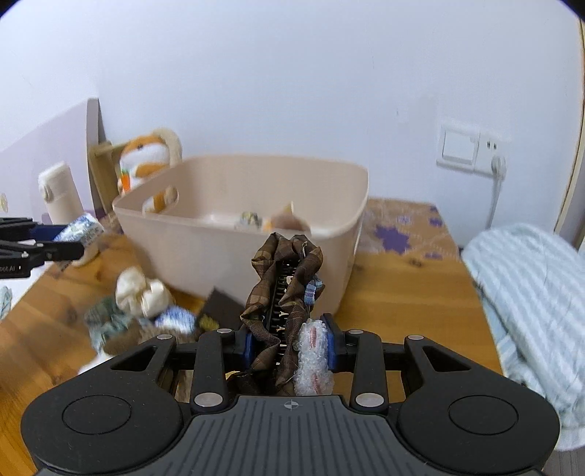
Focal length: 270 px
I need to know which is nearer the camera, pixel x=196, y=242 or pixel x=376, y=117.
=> Pixel x=196, y=242.
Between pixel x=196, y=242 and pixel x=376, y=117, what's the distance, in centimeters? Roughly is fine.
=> Around 40 centimetres.
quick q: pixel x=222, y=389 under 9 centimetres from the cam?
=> Yes.
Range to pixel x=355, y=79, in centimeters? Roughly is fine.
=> Around 41 centimetres.
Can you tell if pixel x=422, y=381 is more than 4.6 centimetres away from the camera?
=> Yes.
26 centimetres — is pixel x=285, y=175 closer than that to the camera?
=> No.
